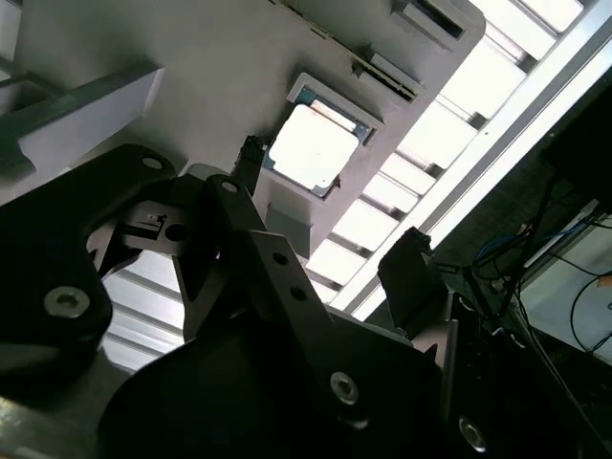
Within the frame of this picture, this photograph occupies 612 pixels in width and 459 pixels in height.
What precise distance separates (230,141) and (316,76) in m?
0.065

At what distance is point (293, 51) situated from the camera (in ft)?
0.687

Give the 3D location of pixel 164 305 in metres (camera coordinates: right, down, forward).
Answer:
(-0.120, 0.067, 0.325)

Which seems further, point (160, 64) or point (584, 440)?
point (160, 64)

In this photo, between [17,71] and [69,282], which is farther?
[17,71]

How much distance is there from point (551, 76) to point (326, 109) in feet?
0.440

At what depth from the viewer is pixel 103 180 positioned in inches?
3.47

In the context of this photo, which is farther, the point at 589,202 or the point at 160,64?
the point at 589,202

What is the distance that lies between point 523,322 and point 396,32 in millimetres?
1088

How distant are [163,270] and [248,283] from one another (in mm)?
242

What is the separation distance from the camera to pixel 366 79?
0.194 m

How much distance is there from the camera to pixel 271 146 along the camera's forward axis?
22.5cm

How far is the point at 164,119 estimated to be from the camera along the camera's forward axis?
0.759ft

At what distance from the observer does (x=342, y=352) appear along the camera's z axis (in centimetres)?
7.1

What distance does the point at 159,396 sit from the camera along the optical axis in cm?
5.6

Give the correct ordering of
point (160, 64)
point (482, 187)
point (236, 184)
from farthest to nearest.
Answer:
point (482, 187) → point (160, 64) → point (236, 184)

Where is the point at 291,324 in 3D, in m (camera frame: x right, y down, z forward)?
(-0.002, 0.018, 0.070)

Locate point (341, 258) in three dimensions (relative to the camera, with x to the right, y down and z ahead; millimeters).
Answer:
(29, 24, 294)

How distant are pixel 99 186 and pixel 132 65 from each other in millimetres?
149

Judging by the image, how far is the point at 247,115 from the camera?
0.229 metres

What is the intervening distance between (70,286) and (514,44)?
0.802ft

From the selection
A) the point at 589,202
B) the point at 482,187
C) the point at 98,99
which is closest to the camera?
the point at 98,99

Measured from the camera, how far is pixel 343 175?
9.78 inches
